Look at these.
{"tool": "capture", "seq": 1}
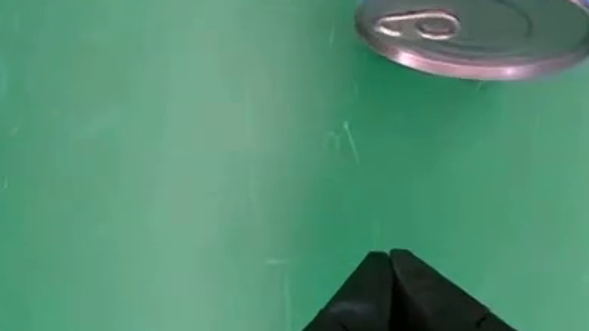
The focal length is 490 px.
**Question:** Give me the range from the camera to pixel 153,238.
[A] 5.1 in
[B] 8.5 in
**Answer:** [B]

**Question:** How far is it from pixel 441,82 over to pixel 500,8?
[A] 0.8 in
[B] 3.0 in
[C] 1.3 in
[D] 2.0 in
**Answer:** [B]

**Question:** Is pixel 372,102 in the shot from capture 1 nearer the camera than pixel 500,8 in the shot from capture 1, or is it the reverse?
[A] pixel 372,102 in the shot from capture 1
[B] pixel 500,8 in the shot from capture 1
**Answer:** [B]

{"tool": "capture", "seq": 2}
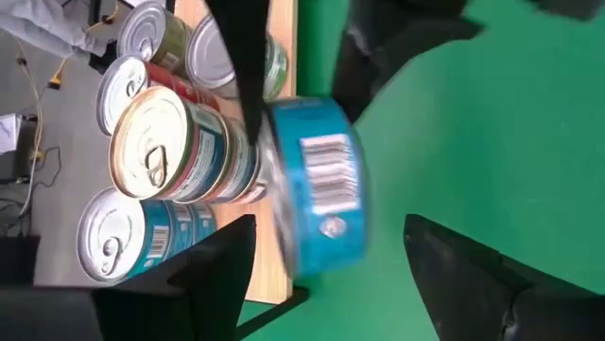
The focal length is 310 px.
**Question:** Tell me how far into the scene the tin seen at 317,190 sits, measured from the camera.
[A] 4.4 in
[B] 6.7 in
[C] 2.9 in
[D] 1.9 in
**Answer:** [A]

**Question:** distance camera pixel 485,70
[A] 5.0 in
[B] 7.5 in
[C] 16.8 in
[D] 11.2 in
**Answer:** [D]

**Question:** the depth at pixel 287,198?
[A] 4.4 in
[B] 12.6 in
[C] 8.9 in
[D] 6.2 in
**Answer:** [A]

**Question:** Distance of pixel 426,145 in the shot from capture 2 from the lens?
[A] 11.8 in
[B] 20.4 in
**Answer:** [A]

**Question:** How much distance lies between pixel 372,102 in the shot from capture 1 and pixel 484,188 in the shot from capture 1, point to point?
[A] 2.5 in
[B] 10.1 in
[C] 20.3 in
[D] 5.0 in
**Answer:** [A]

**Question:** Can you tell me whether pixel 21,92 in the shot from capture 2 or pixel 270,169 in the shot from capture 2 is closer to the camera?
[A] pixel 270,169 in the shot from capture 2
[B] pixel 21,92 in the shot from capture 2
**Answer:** [A]

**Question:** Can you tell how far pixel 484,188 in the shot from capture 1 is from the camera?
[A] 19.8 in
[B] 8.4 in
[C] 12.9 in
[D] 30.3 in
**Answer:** [B]

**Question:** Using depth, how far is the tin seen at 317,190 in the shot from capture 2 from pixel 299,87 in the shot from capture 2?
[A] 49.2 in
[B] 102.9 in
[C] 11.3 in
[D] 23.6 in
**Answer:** [C]

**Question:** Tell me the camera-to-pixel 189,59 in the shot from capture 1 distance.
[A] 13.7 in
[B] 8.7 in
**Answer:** [B]

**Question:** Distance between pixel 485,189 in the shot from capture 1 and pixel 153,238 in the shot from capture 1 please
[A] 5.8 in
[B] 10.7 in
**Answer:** [A]

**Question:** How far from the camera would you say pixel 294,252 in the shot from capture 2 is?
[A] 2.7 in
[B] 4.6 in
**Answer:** [B]

